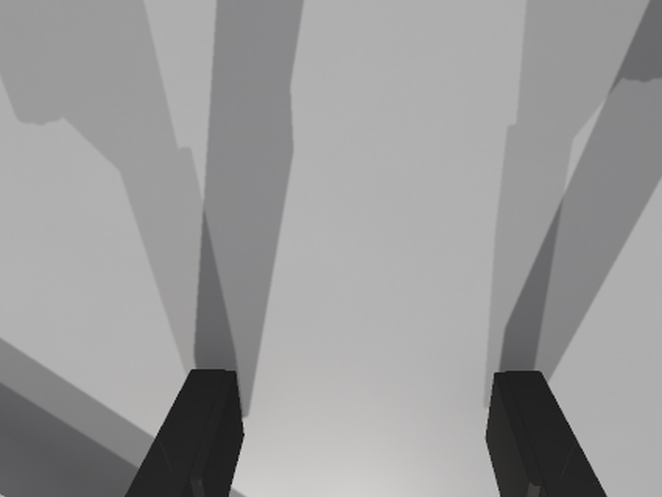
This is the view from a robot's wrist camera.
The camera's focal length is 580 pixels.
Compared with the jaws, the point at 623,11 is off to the right.
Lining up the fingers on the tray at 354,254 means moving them 0 cm to the left and 3 cm up.
